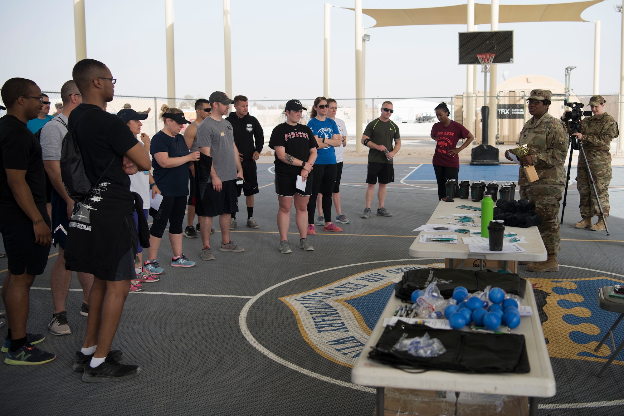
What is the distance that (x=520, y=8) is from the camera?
28.9 metres

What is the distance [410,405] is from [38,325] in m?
3.40

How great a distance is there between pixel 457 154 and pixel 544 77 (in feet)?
97.2

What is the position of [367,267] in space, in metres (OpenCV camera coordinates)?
(0.63, 0.69, 5.68)

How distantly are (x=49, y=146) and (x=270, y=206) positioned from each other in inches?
242

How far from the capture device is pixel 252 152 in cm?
780

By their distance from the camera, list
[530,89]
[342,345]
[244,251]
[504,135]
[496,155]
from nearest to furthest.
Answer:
[342,345], [244,251], [496,155], [504,135], [530,89]

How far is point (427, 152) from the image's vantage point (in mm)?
23188

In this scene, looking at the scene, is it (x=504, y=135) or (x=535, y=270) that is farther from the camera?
(x=504, y=135)

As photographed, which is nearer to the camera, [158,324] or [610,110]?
[158,324]

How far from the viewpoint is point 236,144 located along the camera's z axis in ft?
25.0

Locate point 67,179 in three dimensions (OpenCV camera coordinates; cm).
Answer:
(-150, -18, 303)

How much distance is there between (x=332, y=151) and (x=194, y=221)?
2.82 metres

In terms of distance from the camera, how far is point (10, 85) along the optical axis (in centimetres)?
348

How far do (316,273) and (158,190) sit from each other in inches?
86.0

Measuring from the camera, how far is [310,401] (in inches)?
116

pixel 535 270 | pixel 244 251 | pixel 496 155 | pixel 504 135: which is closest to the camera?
pixel 535 270

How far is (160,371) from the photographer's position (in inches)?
133

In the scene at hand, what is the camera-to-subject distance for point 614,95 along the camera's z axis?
59.2 feet

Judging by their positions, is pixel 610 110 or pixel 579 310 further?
pixel 610 110

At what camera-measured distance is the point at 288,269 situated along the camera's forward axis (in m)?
5.73

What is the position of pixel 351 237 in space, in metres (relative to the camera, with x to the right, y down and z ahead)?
(0.58, 0.44, 7.18)

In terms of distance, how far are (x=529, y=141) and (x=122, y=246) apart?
430cm
